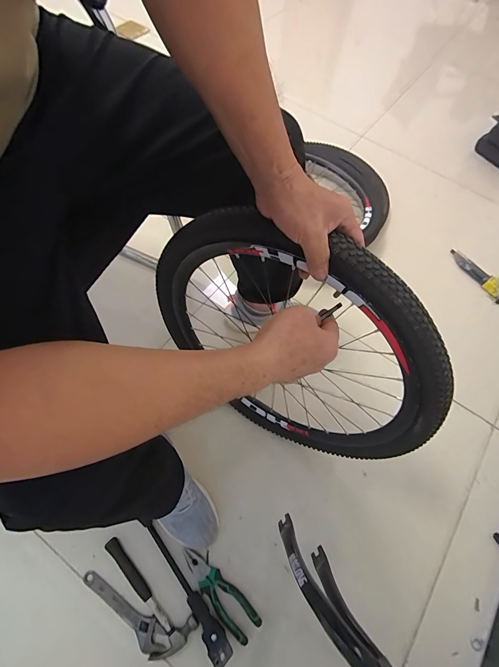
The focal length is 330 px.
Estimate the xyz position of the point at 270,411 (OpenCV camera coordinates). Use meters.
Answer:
(0.047, 0.177, 0.754)

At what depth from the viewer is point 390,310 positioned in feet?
1.251

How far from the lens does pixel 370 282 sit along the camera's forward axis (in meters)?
0.373

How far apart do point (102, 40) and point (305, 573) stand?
757mm

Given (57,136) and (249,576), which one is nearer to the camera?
(57,136)

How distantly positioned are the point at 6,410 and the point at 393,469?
78.2 cm

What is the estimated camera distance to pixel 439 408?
434 mm

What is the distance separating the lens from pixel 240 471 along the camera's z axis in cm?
73.9

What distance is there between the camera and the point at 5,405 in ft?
0.651

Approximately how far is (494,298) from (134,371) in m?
1.088

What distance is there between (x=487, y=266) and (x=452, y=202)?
329mm

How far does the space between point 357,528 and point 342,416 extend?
276mm

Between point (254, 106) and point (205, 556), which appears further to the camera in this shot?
point (205, 556)

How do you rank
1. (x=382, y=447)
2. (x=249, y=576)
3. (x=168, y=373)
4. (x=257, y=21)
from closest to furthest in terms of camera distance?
(x=168, y=373) < (x=257, y=21) < (x=382, y=447) < (x=249, y=576)

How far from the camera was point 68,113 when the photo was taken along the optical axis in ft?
1.302

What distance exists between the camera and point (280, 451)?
76.1cm

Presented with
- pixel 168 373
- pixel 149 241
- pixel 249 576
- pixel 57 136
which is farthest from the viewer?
pixel 149 241

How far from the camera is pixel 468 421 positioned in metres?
0.811

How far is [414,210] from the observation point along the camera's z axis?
1.167m

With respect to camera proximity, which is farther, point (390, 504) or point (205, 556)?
point (390, 504)

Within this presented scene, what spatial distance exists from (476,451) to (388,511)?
10.42 inches

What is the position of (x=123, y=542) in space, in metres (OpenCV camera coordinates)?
(-0.249, 0.414, 0.656)

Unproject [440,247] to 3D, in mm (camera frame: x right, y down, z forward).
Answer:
(617, -277, 1076)
